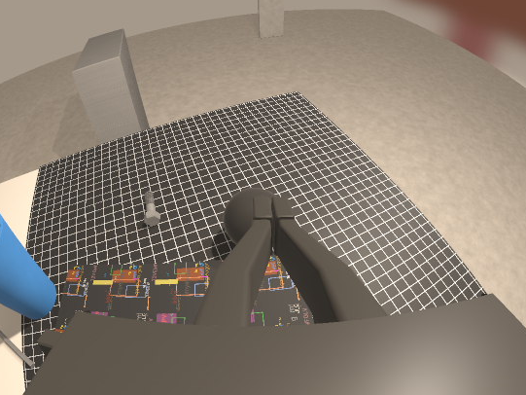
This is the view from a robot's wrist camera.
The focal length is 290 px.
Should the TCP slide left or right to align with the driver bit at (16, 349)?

Left

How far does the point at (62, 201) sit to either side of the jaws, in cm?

24.9 centimeters to the left

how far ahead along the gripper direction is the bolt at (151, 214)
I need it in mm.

132 millimeters

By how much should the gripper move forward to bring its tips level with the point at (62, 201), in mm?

170 millimeters

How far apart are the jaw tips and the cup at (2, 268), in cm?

20.5 centimeters

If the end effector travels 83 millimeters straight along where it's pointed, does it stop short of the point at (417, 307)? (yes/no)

No

